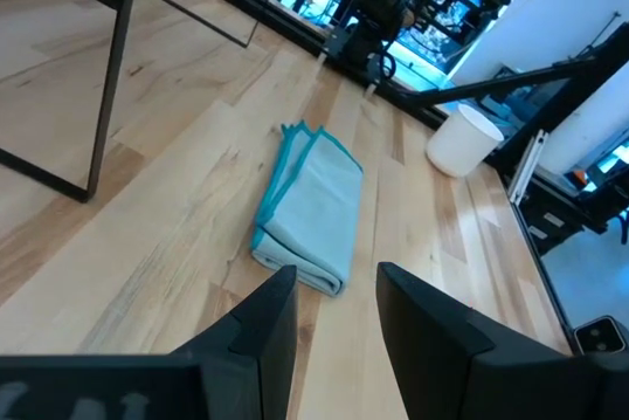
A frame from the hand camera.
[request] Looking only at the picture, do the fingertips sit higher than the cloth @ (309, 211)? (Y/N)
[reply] N.
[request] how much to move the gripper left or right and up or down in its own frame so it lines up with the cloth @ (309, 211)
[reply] Go 0.3 cm left and 6.2 cm down.
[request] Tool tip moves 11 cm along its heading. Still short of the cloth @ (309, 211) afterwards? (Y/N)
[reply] Y
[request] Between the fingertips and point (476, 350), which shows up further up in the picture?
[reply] In the picture, the fingertips appear further up.
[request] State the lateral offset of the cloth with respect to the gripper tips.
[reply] Looks like 0.3 cm left.
